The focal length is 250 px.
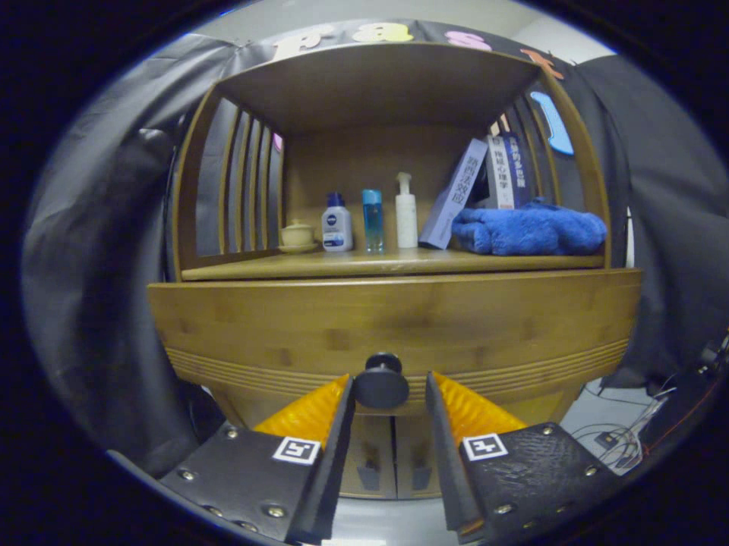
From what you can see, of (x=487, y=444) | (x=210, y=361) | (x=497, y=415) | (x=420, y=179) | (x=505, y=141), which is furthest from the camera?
(x=420, y=179)

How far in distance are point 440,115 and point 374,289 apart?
0.531 meters

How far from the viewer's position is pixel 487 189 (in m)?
0.402

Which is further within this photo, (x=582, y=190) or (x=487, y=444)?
(x=582, y=190)

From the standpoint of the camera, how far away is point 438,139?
54.0 cm

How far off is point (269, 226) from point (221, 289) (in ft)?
1.215

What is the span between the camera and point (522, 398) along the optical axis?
194mm

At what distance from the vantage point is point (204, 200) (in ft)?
1.971

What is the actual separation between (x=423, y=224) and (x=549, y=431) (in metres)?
0.568

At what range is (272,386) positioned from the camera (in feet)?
0.756

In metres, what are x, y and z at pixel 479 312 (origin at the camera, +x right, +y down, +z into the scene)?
(0.100, 0.040, 0.198)

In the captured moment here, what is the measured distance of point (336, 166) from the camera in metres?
0.589

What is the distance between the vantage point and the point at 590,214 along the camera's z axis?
195mm

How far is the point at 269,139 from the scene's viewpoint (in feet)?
1.607

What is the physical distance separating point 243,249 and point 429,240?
0.345 m

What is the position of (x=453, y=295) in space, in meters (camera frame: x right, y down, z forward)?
(0.075, 0.021, 0.199)

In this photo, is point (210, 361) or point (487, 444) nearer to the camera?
point (487, 444)

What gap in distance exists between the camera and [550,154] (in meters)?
0.281

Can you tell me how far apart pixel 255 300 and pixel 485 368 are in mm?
237

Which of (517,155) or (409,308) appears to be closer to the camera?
(409,308)

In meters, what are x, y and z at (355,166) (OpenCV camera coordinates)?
(-0.031, -0.314, 0.585)

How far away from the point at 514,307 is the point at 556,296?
5.0 centimetres

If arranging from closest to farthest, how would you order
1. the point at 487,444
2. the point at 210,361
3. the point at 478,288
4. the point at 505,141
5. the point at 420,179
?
1. the point at 487,444
2. the point at 478,288
3. the point at 210,361
4. the point at 505,141
5. the point at 420,179
